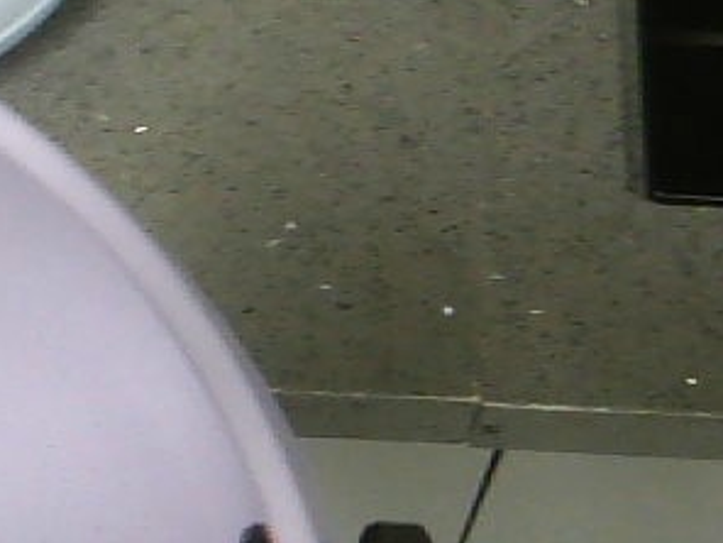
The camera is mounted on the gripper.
The spot at (392,152) or the spot at (274,412), farther from camera?
=> The spot at (392,152).
What's the distance from my viewpoint to the spot at (394,331)?
=> 16.6 in.
Can you estimate how far the spot at (392,152) is from the spot at (675,174)?
=> 4.1 in.
From where this photo was taken, how far away is the spot at (313,509)?
=> 4.2 in.
For this image, determine the depth of the spot at (677,28).
=> 19.0 in.
In this picture, how far from the camera is the spot at (675,174)?
=> 17.9 in.
Does the spot at (138,370) fall at a range of less than 4 in from the camera? Write 1 for yes and 0 for no.
=> 0
Please compute the straight-line distance between the spot at (138,370) and the spot at (677,28).
=> 15.3 in.
